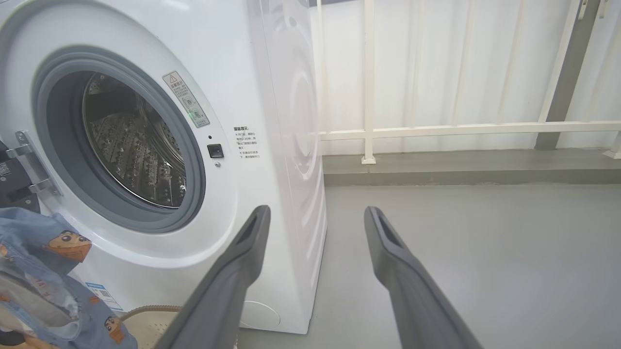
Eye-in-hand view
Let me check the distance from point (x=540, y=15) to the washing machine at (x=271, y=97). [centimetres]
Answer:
124.7
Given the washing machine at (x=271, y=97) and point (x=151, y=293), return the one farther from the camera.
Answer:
point (x=151, y=293)
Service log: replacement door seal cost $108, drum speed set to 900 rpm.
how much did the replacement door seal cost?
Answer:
$108
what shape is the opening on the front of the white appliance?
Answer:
The opening is round.
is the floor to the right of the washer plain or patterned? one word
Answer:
Plain
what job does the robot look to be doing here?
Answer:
Loading or unloading laundry
